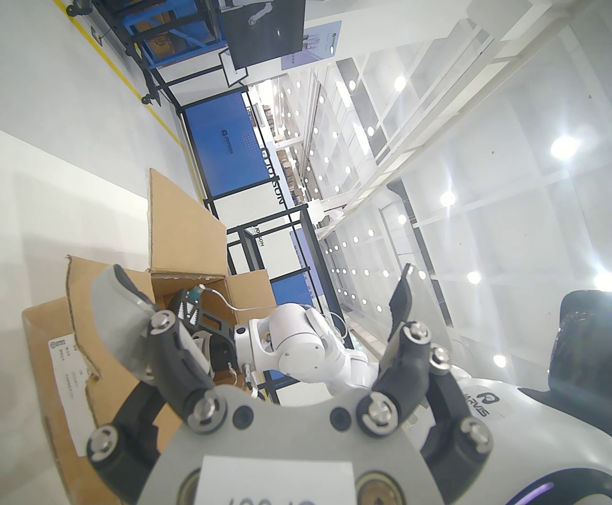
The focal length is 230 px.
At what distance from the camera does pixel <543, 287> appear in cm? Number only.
348
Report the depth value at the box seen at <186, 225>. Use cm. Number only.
33
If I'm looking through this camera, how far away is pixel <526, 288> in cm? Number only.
371
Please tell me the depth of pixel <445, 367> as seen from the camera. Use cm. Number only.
8
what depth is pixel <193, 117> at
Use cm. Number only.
359
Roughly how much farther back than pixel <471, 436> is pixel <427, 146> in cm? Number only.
446
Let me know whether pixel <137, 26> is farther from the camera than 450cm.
no
